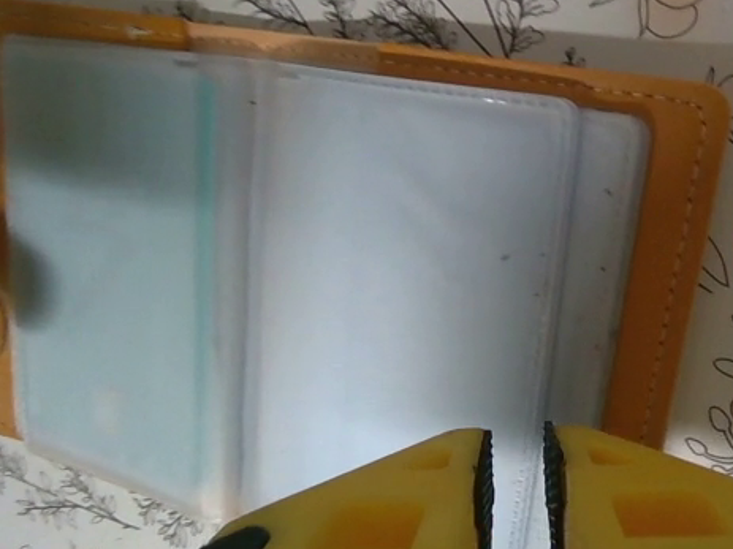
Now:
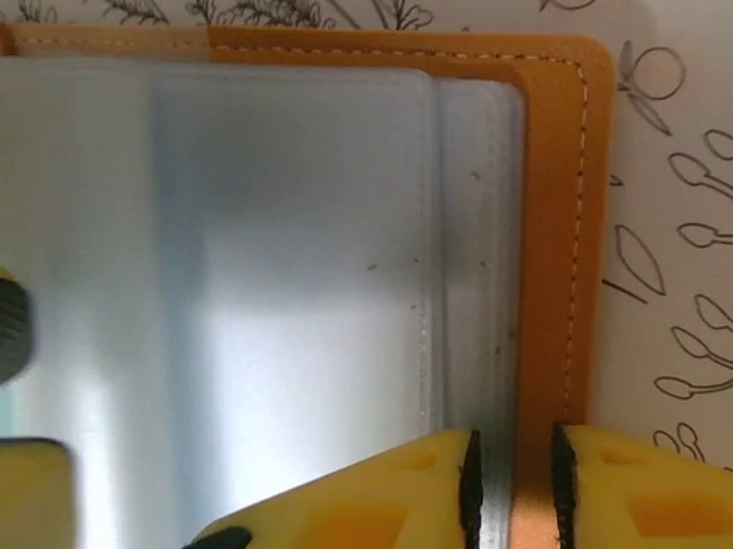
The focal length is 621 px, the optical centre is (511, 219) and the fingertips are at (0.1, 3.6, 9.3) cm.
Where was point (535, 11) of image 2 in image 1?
[634, 38]
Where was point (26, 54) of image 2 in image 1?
[196, 50]
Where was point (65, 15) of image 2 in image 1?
[216, 15]
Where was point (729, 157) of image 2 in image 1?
out of view
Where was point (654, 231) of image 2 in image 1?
[723, 231]
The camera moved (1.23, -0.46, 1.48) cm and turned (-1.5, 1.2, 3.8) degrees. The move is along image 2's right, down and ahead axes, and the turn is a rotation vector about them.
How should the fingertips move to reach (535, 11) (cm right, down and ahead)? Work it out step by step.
Same point in image 1: (634, 38)
Lens distortion: small
Without the rotation = (634, 38) rotated by (1.5, -1.2, -3.8) degrees = (609, 14)
Disparity in x = 609 - 535 = 74 px
Pixels from centre = 609 - 511 = 98 px
Depth = (focal length × move right - pixels from centre × move ahead) / disparity = (621 × 1.23 - 98 × 1.48) / 74 = (763.83 - 145.04) / 74 = 618.79 / 74 = 8.4 cm
Right of the camera = (x - centre x) × depth / focal length = (535 - 511) × 8.4 / 621 = 0.3 cm
Down from the camera = (y - centre y) × depth / focal length = (11 - 219) × 8.4 / 621 = -2.8 cm
Offset = (right, down, depth) - fingertips = (0.3, -2.8, 8.4) - (0.1, 3.6, 9.3) = (0.2, -6.4, -0.9) cm
If I closed now, would that point be between the fingertips? no
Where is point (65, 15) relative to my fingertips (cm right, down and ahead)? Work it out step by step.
Same point in image 1: (216, 15)
Lens distortion: small
Without the rotation = (216, 15) rotated by (1.5, -1.2, -3.8) degrees = (184, 15)
Disparity in x = 184 - 65 = 119 px
Pixels from centre = 184 - 511 = -327 px
Depth = (focal length × move right - pixels from centre × move ahead) / disparity = (621 × 1.23 - (-327) × 1.48) / 119 = (763.83 - (-483.96)) / 119 = 1247.79 / 119 = 10.5 cm
Right of the camera ≈ -7.7 cm
Down from the camera ≈ -3.5 cm
Offset = (right, down, depth) - fingertips = (-7.7, -3.5, 10.5) - (0.1, 3.6, 9.3) = (-7.8, -7.1, 1.2) cm
If I closed now, would that point be between the fingertips? no
